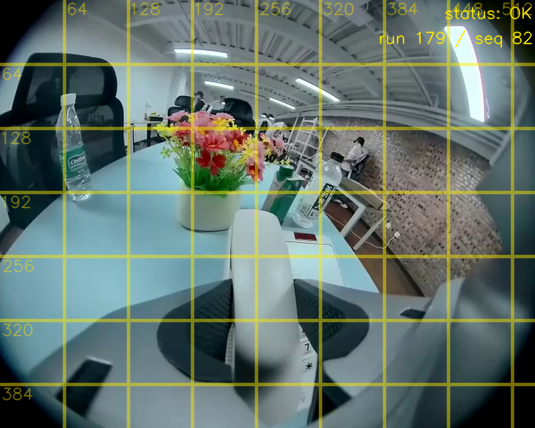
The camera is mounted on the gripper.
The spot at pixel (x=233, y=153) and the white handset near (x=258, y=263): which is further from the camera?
the spot at pixel (x=233, y=153)
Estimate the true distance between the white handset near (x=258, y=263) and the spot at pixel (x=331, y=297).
6.3 cm
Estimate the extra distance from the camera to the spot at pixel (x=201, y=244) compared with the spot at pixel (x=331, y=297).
13.2 cm
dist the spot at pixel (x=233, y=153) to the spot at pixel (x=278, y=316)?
16.7 cm
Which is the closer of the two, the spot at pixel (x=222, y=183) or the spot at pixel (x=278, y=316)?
the spot at pixel (x=278, y=316)
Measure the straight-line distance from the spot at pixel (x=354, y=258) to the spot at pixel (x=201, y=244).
34.4 cm
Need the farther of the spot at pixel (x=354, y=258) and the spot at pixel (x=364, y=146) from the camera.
the spot at pixel (x=364, y=146)
